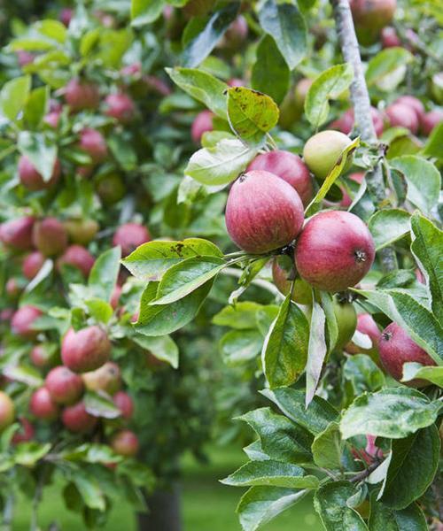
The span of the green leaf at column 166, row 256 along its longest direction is 7 cm.
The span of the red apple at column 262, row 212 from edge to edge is 6 cm.
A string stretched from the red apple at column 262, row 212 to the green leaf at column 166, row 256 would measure 10 cm.
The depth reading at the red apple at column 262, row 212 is 82 cm.
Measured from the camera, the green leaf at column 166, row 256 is 87 cm away.
